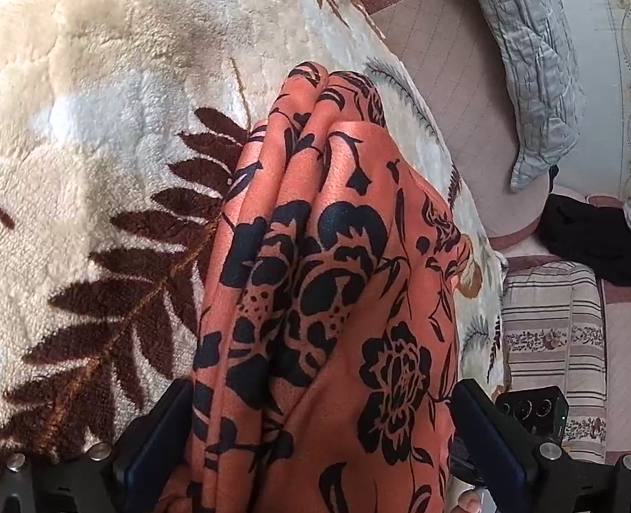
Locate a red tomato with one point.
This image doesn't seem to have a red tomato in it.
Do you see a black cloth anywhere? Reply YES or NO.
YES.
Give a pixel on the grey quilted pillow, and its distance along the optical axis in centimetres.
(523, 43), 31.9 centimeters
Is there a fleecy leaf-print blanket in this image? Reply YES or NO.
YES.
